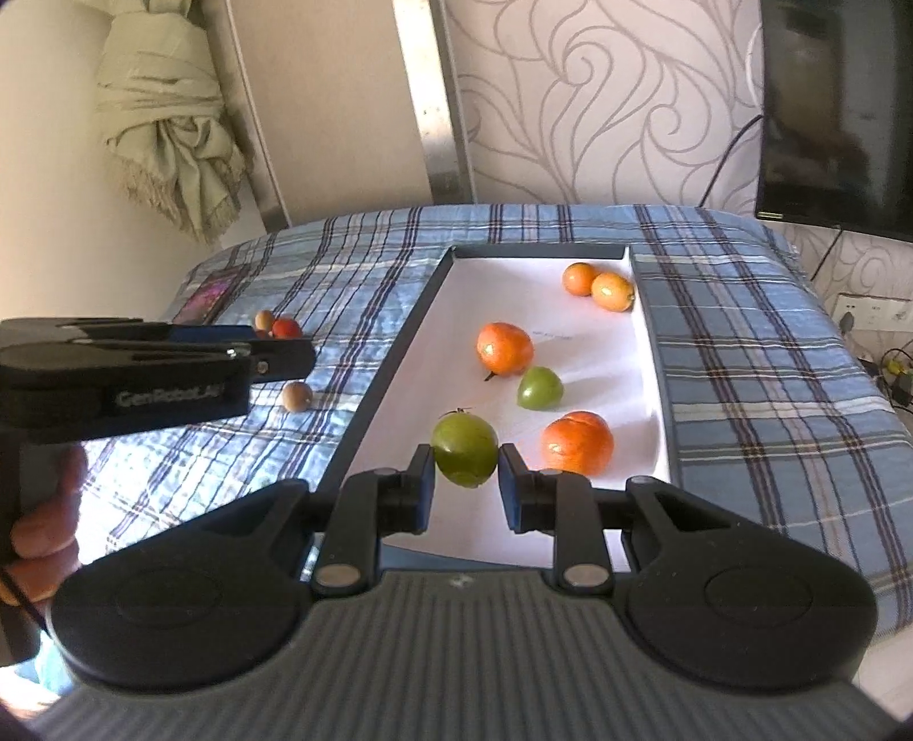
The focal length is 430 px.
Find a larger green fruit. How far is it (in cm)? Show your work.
Location: (465, 450)
Endpoints: (450, 481), (478, 416)
Size in the image = sqrt((478 - 450)^2 + (481 - 416)^2) = 71 px
Real size: about 2.5 cm
Distance = focal length * real size / size in the image = 430 * 2.5 / 71 = 15.1 cm
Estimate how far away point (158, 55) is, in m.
0.405
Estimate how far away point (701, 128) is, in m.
0.513
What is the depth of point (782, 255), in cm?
42.4
